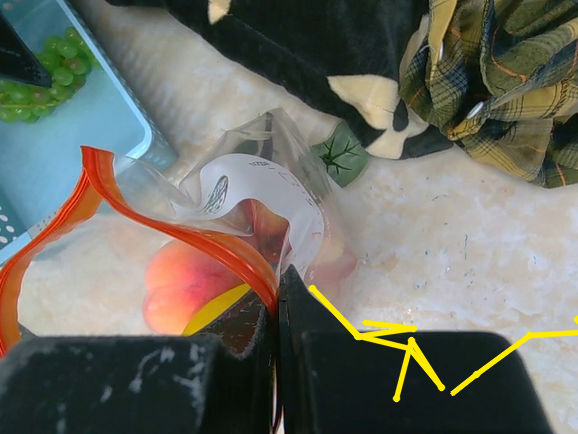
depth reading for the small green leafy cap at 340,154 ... 369 millimetres
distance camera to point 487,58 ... 210 millimetres
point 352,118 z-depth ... 323 millimetres
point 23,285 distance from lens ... 397 millimetres
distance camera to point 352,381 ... 31 millimetres
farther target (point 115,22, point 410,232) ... point 115,22
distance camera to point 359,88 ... 294 millimetres
